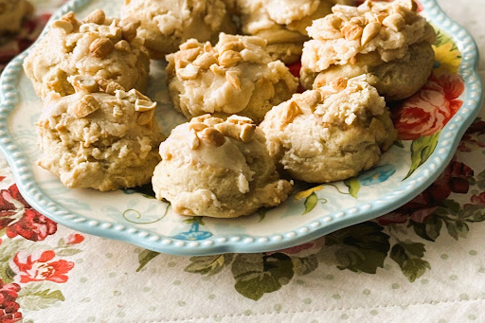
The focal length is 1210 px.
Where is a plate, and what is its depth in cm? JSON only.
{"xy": [263, 224], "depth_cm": 54.2}
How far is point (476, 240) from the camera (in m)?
0.56
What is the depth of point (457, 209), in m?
0.57
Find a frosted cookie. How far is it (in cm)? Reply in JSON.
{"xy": [218, 169], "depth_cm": 53.7}
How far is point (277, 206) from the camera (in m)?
0.55
